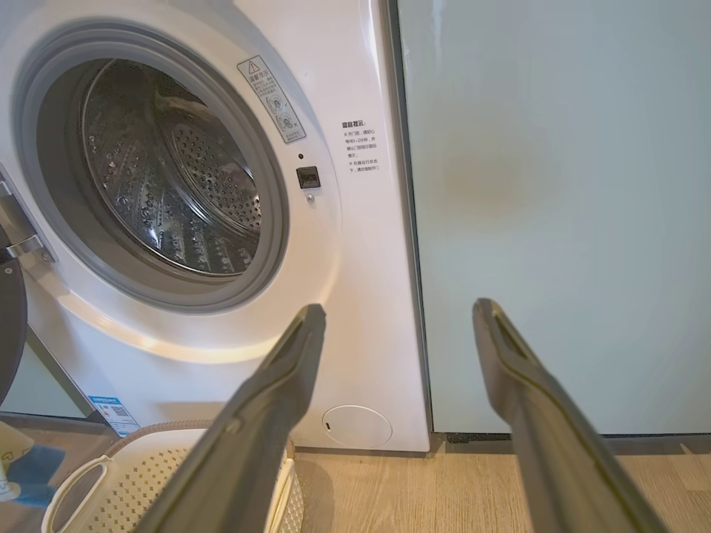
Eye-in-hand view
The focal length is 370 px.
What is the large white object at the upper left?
a front-loading washing machine

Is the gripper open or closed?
The gripper is open.

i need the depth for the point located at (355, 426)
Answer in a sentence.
The camera is separated from the point located at (355, 426) by 57.0 cm.

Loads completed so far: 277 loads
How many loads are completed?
277 loads

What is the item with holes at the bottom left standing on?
floor

